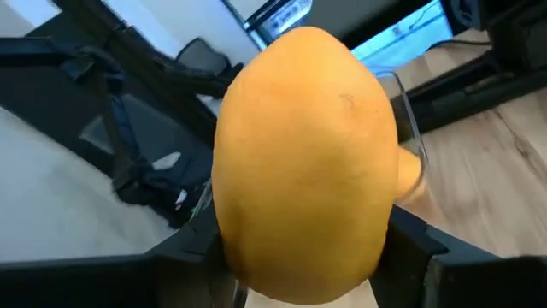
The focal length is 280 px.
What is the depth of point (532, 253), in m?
0.191
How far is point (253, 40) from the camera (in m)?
3.007
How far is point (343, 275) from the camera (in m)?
0.071
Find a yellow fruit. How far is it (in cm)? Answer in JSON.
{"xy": [306, 154], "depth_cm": 6.2}
